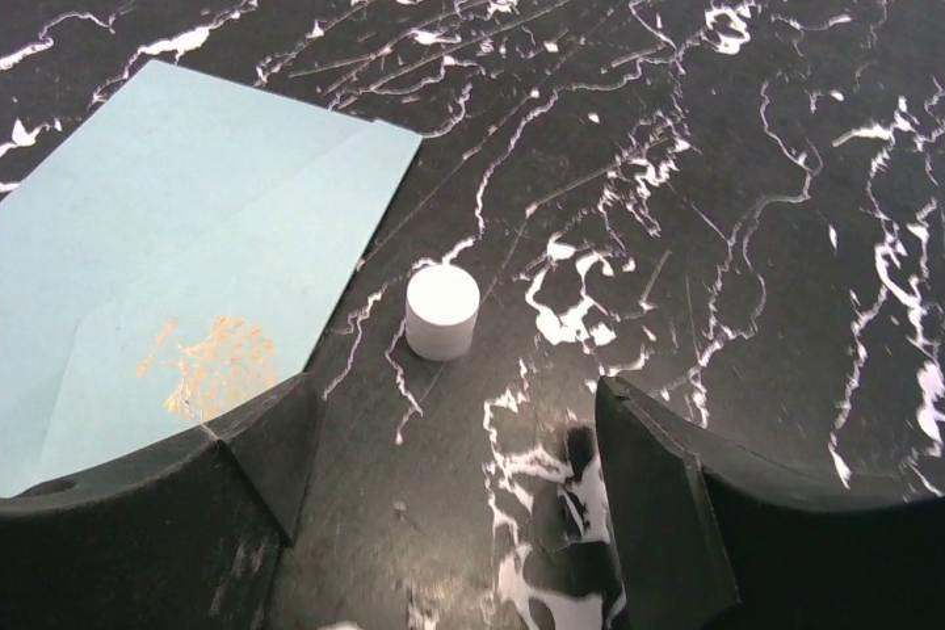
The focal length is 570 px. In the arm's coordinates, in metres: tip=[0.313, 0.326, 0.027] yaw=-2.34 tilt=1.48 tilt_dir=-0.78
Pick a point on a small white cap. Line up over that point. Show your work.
Small white cap: pixel (442, 292)
Going straight down, the gripper lands at: (451, 406)
Offset right in the image ≈ -0.004 m
Offset up in the image ≈ 0.023 m
Image right, in the arm's axes = (cos(yaw), sin(yaw)) = (cos(-2.34), sin(-2.34)) = (-0.696, -0.718)
Image up, in the arm's axes = (-sin(yaw), cos(yaw)) = (0.718, -0.696)
Move = offset right × image right + offset up × image up = -0.004 × (-0.696, -0.718) + 0.023 × (0.718, -0.696) = (0.019, -0.013) m
Goal = tip + move = (0.313, 0.326) + (0.019, -0.013) = (0.332, 0.313) m
Distance to move = √(0.019² + (-0.013)²) = 0.023 m
Lined up already (within 0.02 m)? 0.023 ≥ 0.02, so no
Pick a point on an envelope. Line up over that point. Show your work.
Envelope: pixel (133, 295)
Going straight down, the gripper lands at: (451, 406)
Offset right in the image ≈ -0.091 m
Offset up in the image ≈ 0.028 m
Image right, in the arm's axes = (cos(yaw), sin(yaw)) = (cos(-2.34), sin(-2.34)) = (-0.696, -0.718)
Image up, in the arm's axes = (-sin(yaw), cos(yaw)) = (0.718, -0.696)
Move = offset right × image right + offset up × image up = -0.091 × (-0.696, -0.718) + 0.028 × (0.718, -0.696) = (0.083, 0.046) m
Goal = tip + move = (0.313, 0.326) + (0.083, 0.046) = (0.396, 0.372) m
Distance to move = √(0.083² + 0.046²) = 0.095 m
Lined up already (within 0.02 m)? 0.095 ≥ 0.02, so no
